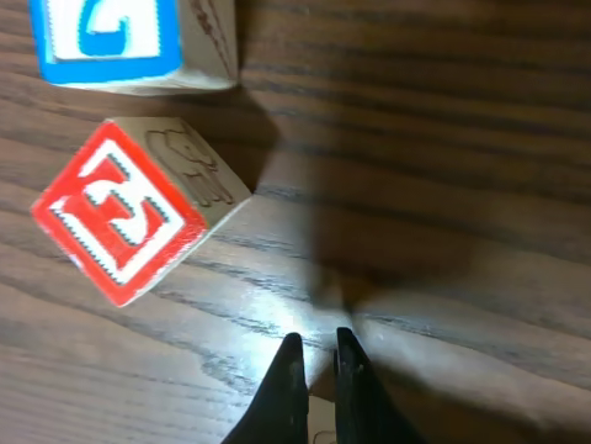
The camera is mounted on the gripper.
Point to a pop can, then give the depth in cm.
I don't see a pop can.
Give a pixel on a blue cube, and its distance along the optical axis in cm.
<104, 36>, 7.4 cm
